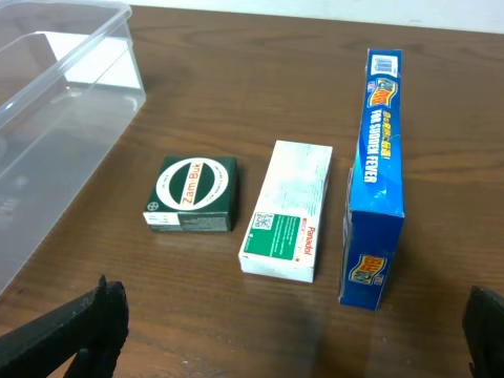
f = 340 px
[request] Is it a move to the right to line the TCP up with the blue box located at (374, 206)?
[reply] Yes.
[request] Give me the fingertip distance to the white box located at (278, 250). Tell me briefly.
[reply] Roughly 135 millimeters.
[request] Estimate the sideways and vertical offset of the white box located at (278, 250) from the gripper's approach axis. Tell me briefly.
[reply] Shift 12 millimeters to the left and 63 millimeters down.
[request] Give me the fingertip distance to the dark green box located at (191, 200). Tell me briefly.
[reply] The dark green box located at (191, 200) is 181 millimeters away.
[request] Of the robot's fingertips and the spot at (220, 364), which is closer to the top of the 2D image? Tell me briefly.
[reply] The robot's fingertips are nearer the top of the 2D image than the spot at (220, 364).
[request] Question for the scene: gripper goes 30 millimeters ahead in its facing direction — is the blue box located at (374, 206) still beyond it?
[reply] Yes.
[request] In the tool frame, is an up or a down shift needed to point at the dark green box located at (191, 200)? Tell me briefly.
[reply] Go down.
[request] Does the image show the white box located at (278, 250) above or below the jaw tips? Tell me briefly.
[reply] The white box located at (278, 250) appears above the jaw tips in the image.
